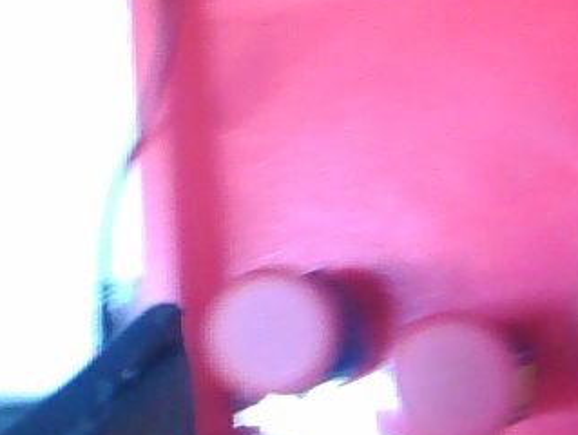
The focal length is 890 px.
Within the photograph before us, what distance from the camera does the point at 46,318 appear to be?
36.3 cm

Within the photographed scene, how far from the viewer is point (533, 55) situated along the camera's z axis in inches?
13.10

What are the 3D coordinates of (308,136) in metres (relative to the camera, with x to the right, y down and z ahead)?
(0.008, -0.031, 0.348)

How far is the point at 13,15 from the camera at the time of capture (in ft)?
1.25

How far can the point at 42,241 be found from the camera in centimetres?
36.7

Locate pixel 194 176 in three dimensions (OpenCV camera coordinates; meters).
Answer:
(-0.035, -0.016, 0.342)

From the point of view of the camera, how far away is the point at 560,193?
32.5 cm

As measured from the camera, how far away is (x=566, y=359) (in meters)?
0.32

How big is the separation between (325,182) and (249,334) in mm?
94

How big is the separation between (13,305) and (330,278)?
0.12 meters

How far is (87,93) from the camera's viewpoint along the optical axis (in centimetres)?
37.0

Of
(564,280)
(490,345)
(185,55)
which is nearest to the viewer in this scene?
(490,345)

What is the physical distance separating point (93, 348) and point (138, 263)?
1.97 inches

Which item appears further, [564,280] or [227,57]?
[227,57]

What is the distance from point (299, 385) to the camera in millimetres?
264

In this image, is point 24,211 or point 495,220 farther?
point 24,211

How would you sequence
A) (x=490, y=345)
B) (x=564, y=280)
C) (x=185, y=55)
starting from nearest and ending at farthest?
1. (x=490, y=345)
2. (x=564, y=280)
3. (x=185, y=55)

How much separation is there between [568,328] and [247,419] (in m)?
0.12

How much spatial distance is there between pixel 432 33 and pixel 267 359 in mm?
149

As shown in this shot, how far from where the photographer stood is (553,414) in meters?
0.32

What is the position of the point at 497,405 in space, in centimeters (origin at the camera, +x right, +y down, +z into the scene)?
(5.8, 5.2, 24.9)

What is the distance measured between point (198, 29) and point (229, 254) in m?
0.09

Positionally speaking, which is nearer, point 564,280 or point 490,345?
point 490,345
